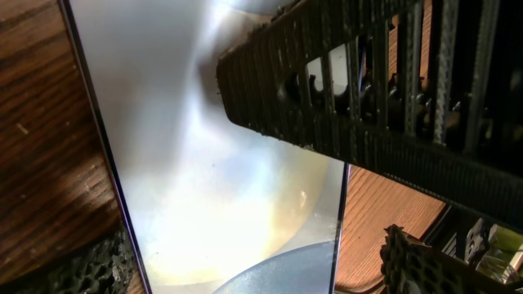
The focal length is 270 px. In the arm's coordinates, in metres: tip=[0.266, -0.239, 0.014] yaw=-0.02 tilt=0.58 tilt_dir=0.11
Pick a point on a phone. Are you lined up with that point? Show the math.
Phone: at (231, 196)
Where the gripper would land: (226, 204)
Offset right in the picture ≈ 0.003 m
Offset up in the picture ≈ 0.003 m
Picture right, in the arm's axes = (cos(yaw), sin(yaw)) = (cos(-0.02), sin(-0.02)) = (1.000, -0.020)
Picture up, in the arm's axes = (-sin(yaw), cos(yaw)) = (0.020, 1.000)
Move = offset right × picture right + offset up × picture up = 0.003 × (1.000, -0.020) + 0.003 × (0.020, 1.000) = (0.003, 0.003) m
New position = tip + move = (0.266, -0.239) + (0.003, 0.003) = (0.269, -0.236) m
Length of the move = √(0.003² + 0.003²) = 0.004 m
Lined up (within 0.02 m)? 0.004 < 0.02, so yes
